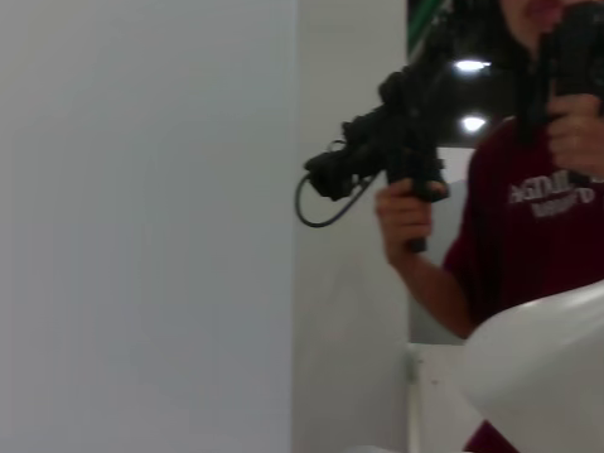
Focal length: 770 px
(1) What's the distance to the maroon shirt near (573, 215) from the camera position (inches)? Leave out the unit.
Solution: 39.9
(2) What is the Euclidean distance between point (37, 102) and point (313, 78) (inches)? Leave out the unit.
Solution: 49.4
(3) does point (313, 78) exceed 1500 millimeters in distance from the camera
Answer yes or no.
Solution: Yes
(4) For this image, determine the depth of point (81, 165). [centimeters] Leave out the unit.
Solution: 74.7
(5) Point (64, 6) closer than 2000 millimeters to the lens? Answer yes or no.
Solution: Yes
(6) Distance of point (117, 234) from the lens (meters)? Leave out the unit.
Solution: 0.748
